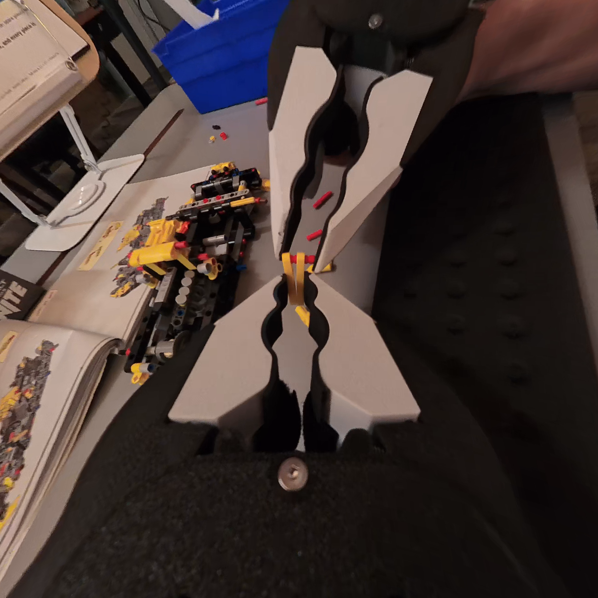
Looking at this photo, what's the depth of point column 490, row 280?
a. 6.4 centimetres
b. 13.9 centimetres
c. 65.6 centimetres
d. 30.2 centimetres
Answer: b.
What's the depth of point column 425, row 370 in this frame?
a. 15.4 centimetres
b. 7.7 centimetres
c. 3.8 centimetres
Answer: b.
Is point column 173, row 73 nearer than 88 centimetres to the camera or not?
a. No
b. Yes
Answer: b.
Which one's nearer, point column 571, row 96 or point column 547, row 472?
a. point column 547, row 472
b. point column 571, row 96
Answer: a.
